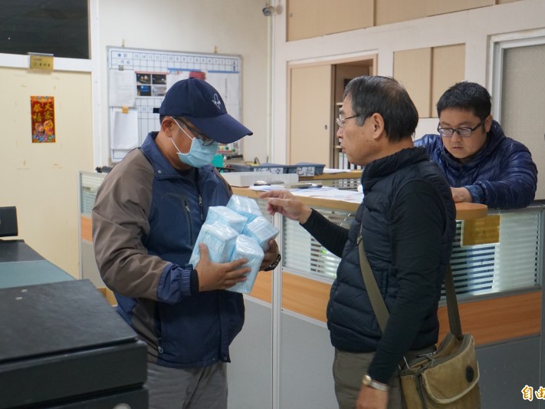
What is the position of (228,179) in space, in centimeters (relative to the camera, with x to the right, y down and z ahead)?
(-22, -12, 304)

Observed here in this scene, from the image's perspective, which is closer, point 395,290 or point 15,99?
point 395,290

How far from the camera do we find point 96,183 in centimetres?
437

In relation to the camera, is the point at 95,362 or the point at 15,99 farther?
the point at 15,99

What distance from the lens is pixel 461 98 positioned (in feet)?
6.83

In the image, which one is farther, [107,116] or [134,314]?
[107,116]

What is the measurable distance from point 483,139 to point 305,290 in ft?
2.85

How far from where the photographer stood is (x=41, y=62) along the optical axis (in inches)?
209

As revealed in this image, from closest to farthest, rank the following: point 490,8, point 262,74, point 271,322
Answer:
point 271,322 → point 490,8 → point 262,74

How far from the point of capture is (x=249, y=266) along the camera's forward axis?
1.52 metres

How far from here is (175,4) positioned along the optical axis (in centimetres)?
598

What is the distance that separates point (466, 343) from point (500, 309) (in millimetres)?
743

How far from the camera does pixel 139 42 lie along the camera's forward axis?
5832 mm

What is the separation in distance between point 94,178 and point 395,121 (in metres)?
3.34

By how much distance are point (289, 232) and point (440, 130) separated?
2.49 feet

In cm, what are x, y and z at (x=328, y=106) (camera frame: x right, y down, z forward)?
(54, -95, 596)

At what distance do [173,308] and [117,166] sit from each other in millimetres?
386

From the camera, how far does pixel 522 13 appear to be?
4.19 metres

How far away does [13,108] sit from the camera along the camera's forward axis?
5.26m

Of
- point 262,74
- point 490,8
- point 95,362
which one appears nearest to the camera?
point 95,362

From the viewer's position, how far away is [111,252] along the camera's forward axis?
1.44 meters

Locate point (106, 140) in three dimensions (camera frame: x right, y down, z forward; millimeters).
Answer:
(-1529, -595, 5704)

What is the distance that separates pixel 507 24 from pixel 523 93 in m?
0.49
